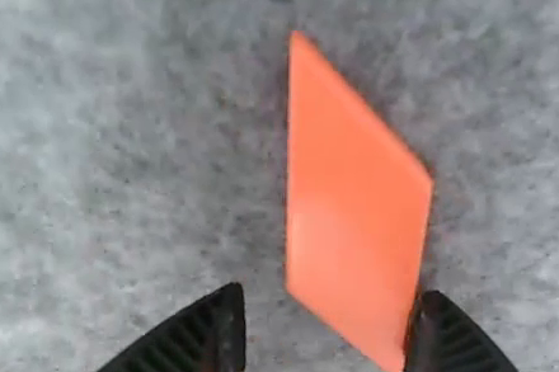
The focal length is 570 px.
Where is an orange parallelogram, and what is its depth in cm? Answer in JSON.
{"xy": [360, 191], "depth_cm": 10.5}
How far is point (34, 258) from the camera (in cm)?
12.4
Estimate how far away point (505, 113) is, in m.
0.104
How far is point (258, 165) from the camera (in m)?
0.111
